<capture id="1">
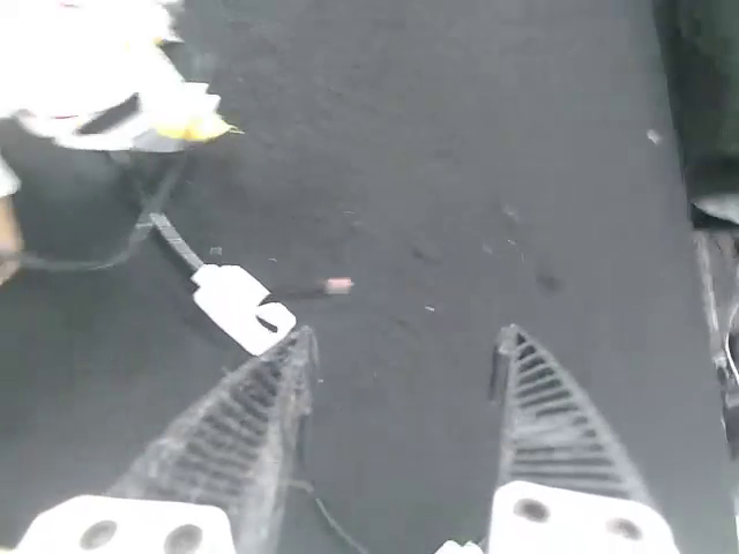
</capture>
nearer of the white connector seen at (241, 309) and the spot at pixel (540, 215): The white connector seen at (241, 309).
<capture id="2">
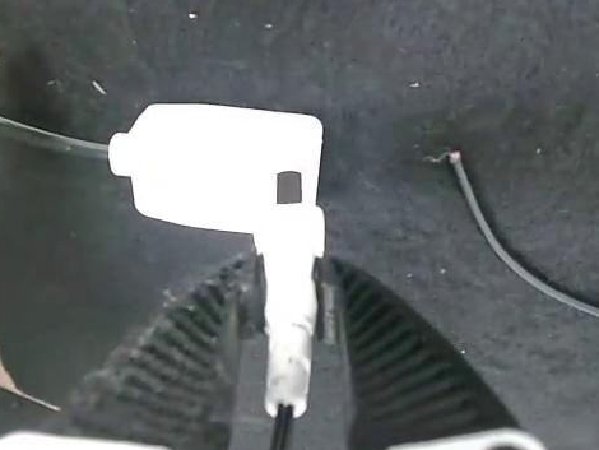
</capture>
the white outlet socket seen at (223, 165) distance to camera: 14.8 centimeters.
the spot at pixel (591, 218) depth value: 16.9 centimeters.
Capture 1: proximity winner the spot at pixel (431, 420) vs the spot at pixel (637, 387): The spot at pixel (431, 420).
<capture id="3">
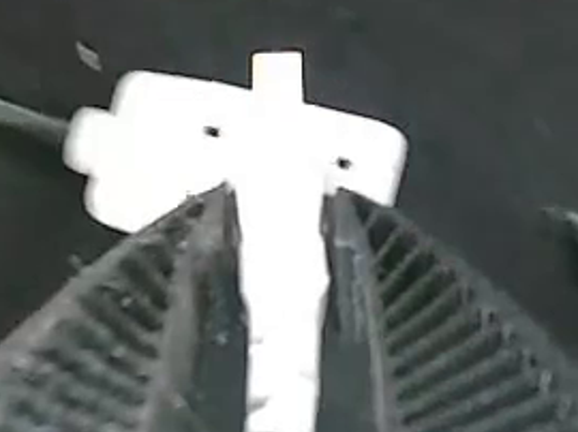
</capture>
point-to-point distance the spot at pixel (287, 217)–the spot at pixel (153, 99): 5.3 centimeters.
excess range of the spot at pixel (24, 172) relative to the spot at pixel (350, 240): 6.7 centimeters.
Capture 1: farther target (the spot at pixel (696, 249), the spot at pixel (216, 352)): The spot at pixel (696, 249).
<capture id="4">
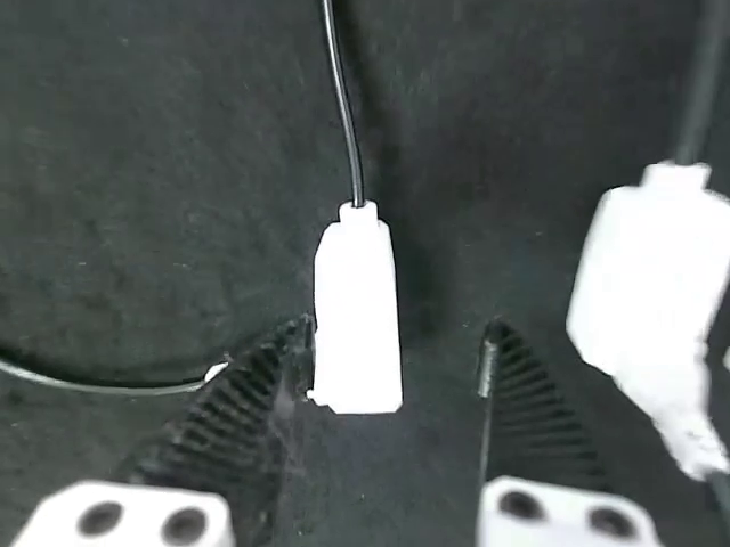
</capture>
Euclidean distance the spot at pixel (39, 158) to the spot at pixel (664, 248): 16.2 centimeters.
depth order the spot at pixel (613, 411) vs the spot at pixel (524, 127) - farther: The spot at pixel (613, 411).
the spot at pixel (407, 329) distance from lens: 16.1 centimeters.
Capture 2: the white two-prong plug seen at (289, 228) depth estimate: 13.1 centimeters.
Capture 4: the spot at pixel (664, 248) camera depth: 11.9 centimeters.
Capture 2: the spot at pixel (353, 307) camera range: 11.3 centimeters.
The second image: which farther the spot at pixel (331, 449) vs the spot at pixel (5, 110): The spot at pixel (331, 449).
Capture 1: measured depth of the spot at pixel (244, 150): 30.9 centimeters.
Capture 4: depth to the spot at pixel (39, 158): 14.3 centimeters.
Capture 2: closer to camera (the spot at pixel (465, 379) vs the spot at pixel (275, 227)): The spot at pixel (465, 379).
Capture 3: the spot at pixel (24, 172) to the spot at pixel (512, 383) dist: 11.8 centimeters.
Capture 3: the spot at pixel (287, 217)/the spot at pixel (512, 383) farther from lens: The spot at pixel (287, 217).
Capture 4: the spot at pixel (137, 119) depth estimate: 13.8 centimeters.
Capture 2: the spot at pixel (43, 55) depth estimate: 15.0 centimeters.
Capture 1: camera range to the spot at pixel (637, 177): 42.1 centimeters.
